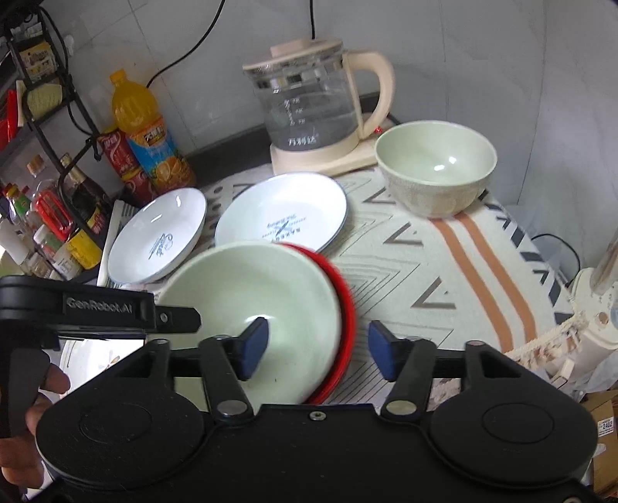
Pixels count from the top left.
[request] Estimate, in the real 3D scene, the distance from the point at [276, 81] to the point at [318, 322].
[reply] Between the point at [276, 81] and the point at [318, 322], the distance is 30.5 centimeters.
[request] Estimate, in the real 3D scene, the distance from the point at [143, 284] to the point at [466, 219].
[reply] Between the point at [143, 284] and the point at [466, 219], the distance is 45.2 centimeters.
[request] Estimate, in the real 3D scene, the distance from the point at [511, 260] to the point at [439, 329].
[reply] Between the point at [511, 260] and the point at [439, 329], the distance is 12.0 centimeters.
